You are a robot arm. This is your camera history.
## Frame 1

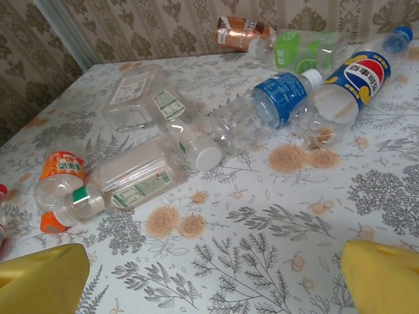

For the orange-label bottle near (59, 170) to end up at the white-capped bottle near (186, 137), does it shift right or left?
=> right
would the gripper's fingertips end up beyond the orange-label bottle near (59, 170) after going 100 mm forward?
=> no
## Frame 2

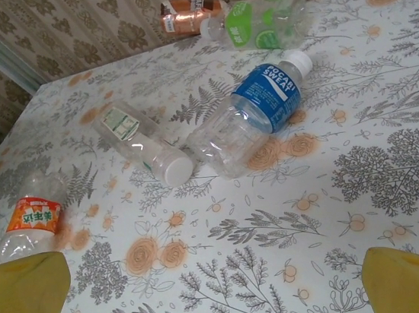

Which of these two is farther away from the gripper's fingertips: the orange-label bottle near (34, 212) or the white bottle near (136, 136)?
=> the orange-label bottle
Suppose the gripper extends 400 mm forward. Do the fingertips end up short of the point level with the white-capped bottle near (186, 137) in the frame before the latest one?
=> no
